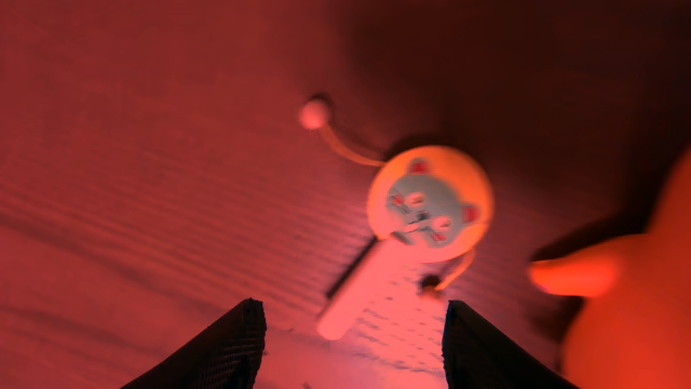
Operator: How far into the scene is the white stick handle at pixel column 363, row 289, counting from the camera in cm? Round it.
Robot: 16 centimeters.
